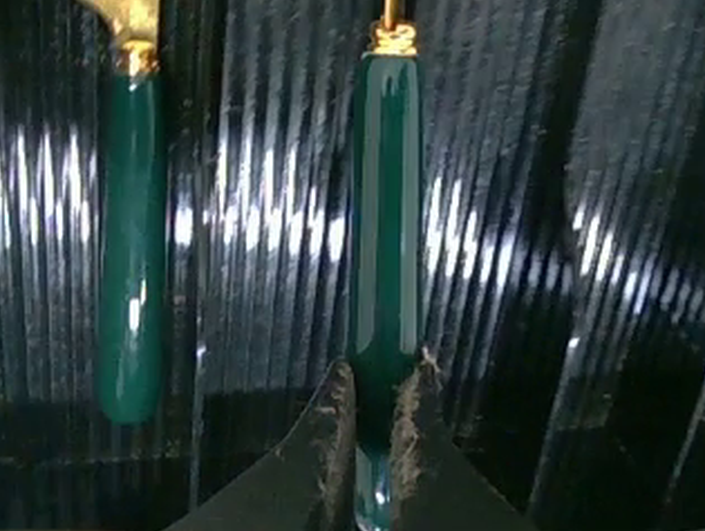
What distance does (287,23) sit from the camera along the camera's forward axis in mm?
182

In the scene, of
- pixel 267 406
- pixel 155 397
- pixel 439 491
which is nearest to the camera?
pixel 439 491

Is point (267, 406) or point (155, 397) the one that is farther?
point (267, 406)

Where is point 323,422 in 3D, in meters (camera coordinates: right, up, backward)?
(-0.004, -0.020, -0.112)

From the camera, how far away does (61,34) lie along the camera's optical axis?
0.173 m

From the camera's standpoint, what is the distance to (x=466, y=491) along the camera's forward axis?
89 mm

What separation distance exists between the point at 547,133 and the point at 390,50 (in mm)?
77

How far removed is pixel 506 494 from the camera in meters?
0.231

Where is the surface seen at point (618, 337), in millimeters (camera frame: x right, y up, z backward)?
(76, -20, -244)

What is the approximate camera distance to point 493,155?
0.208m

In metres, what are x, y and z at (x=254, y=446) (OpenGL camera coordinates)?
(-0.025, -0.046, -0.226)

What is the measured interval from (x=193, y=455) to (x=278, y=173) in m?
0.075

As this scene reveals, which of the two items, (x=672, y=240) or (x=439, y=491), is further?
(x=672, y=240)

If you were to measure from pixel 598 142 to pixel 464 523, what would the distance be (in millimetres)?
153

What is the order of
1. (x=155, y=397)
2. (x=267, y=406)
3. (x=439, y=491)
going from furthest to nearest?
(x=267, y=406) > (x=155, y=397) > (x=439, y=491)

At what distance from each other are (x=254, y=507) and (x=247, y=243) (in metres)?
0.121

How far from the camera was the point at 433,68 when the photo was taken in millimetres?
195

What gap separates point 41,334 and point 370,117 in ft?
0.333

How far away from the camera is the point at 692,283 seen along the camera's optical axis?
0.787 feet

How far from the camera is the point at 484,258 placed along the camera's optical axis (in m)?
0.221

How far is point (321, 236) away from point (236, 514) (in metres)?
0.125

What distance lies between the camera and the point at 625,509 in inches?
9.06

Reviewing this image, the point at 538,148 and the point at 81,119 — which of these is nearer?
the point at 81,119
